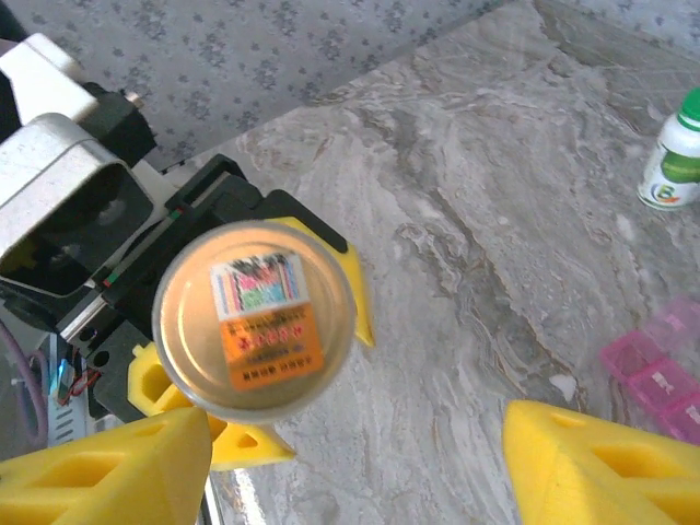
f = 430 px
Input: To make more packing room between the gripper and the white bottle at [676, 163], which direction should the white bottle at [676, 163] be pushed, as seen from the camera, left or right?
Output: right
Input: Which half of the photo, right or left, would you crop off to get rid of the white bottle at [676, 163]?
Output: right
